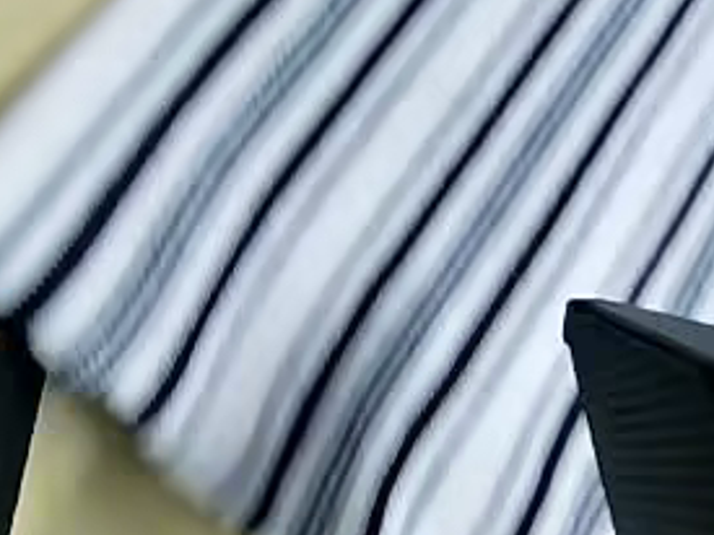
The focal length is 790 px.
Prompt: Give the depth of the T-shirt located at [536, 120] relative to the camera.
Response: Estimated at 129 mm.

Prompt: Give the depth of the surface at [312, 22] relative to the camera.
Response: Estimated at 115 mm.

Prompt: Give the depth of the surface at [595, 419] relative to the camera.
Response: Estimated at 98 mm.

